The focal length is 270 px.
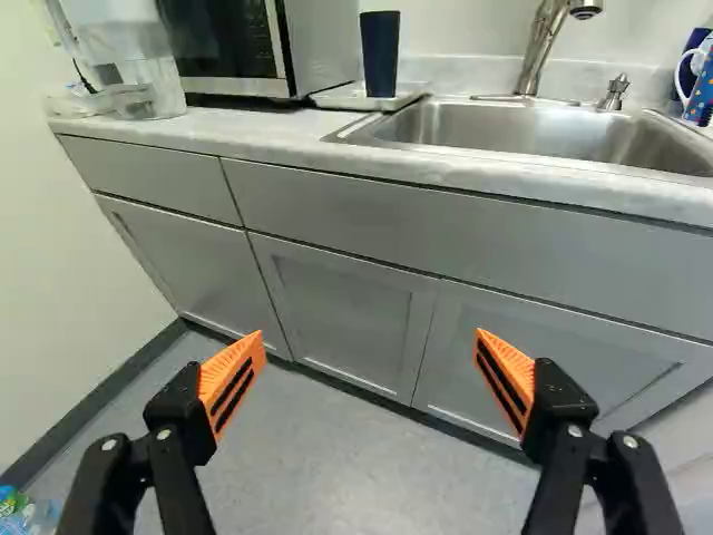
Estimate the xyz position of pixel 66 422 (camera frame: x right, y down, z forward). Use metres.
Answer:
(-1.033, 0.499, 0.881)

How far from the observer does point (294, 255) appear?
0.60 metres

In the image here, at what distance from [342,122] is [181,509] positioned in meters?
0.61

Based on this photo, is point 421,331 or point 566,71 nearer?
point 421,331

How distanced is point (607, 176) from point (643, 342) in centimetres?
29.1

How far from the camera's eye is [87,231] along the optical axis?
2.821ft

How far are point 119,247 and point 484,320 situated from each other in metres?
1.22

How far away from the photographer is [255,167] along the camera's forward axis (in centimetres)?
48.3

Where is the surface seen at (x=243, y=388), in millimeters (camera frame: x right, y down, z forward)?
(-71, 64, 154)

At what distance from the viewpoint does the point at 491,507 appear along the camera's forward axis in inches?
29.86

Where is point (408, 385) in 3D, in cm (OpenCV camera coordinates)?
(12.6, 31.9, 79.5)

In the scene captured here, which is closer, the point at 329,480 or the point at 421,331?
the point at 421,331

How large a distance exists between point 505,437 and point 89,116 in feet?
4.70

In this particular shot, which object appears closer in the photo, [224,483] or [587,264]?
[587,264]

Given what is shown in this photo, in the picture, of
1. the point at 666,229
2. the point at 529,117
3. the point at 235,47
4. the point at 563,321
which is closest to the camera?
the point at 666,229

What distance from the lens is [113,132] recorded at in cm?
59.0

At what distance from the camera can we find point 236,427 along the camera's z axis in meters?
0.93

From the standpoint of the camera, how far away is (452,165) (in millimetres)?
361

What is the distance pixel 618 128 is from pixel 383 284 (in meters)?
0.66

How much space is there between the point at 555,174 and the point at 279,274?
58.5 cm

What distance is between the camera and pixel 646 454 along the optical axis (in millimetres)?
93

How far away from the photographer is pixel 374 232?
476 millimetres

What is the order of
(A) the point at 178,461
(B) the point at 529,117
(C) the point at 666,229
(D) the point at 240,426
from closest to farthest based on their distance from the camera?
(A) the point at 178,461 < (C) the point at 666,229 < (B) the point at 529,117 < (D) the point at 240,426
